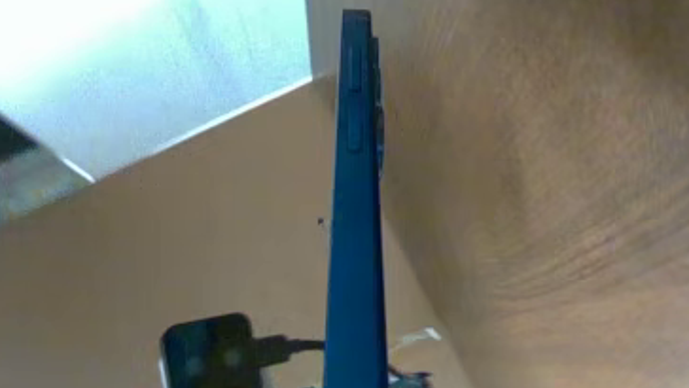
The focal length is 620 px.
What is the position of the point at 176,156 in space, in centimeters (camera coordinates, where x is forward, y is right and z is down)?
(92.8, -24.9, -5.7)

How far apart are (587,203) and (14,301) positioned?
0.829m

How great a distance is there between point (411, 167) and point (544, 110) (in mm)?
304

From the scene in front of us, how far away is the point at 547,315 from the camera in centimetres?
43.0

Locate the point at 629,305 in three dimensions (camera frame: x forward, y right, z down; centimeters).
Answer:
(31.4, 14.9, 5.8)

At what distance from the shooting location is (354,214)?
10.6 centimetres

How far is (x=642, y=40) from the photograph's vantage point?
0.724 ft

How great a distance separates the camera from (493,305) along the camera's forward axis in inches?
21.67

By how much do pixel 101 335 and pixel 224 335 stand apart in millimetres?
630

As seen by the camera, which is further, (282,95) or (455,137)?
(282,95)

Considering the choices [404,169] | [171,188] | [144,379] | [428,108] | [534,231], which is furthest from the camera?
[171,188]

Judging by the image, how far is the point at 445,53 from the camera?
405mm

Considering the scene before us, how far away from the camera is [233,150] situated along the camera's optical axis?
3.050 ft

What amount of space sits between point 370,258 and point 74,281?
2.893 ft

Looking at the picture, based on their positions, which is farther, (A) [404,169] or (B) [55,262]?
(B) [55,262]

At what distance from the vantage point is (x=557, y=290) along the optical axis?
0.396 m

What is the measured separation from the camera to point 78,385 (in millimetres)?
849

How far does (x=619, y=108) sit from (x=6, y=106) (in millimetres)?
644

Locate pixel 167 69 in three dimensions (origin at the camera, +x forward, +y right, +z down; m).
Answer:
(0.751, -0.213, -0.151)

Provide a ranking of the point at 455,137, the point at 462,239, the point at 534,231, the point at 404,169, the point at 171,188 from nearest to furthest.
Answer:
1. the point at 534,231
2. the point at 455,137
3. the point at 462,239
4. the point at 404,169
5. the point at 171,188

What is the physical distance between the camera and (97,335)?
86.4 cm

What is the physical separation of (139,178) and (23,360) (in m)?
0.294

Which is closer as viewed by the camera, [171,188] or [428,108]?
[428,108]
